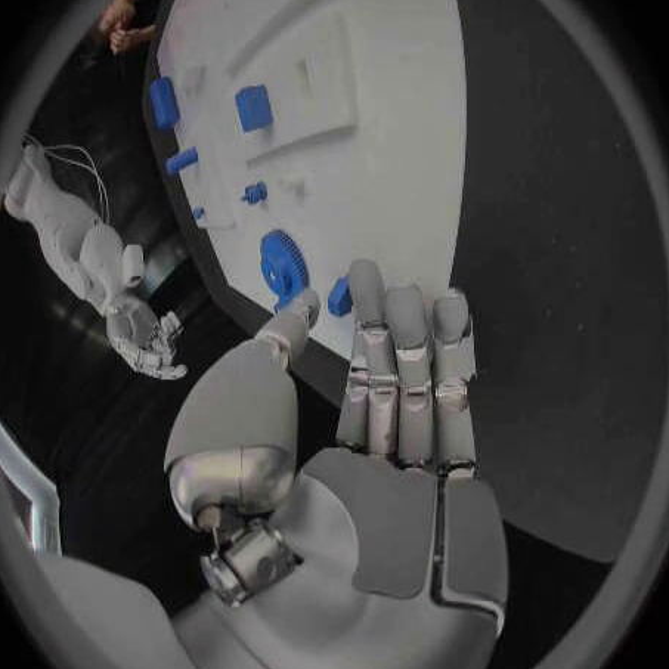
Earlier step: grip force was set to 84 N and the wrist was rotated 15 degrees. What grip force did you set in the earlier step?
I set the grip force to 84 N.
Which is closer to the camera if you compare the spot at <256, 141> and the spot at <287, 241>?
the spot at <256, 141>
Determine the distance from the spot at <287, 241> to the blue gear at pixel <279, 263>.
0.017m
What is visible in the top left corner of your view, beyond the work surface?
A person's hands
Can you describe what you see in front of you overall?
My grey robotic hand is reaching toward a white work surface with several small parts laid out on it. Another robotic arm and hand is visible to the side. The area around the work surface is mostly dark.
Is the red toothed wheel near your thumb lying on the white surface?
There is a toothed wheel near my thumb on the white surface, but it is blue, not red.
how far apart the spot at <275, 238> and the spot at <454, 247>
0.137m
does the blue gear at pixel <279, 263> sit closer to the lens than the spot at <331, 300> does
no
